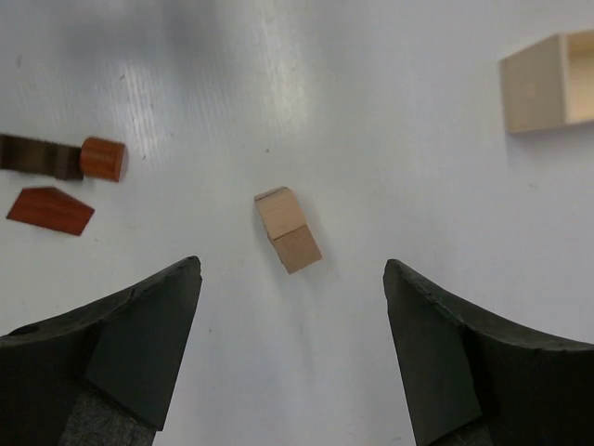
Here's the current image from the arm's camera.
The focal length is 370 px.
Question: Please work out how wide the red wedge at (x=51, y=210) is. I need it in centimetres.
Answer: 3.4

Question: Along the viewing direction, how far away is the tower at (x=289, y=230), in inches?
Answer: 11.0

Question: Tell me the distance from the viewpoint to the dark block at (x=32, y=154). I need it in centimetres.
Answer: 29.9

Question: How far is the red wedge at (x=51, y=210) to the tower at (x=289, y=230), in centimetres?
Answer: 20.4

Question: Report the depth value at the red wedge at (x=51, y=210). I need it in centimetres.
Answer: 30.4

